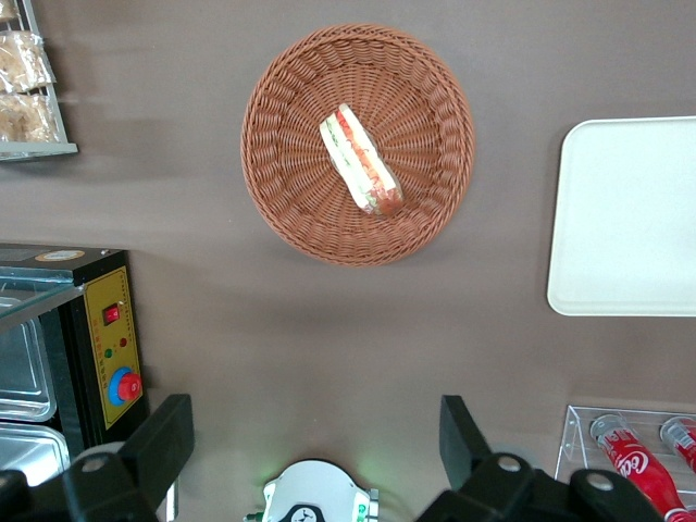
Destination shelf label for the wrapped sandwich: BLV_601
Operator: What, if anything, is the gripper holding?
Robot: Nothing
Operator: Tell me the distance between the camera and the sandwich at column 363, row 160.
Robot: 48.6 centimeters
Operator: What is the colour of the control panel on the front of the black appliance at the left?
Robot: The control panel is yellow.
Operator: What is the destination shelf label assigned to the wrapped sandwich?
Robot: The destination shelf label is BLV_601.
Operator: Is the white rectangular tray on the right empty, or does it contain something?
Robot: The white rectangular tray is empty.
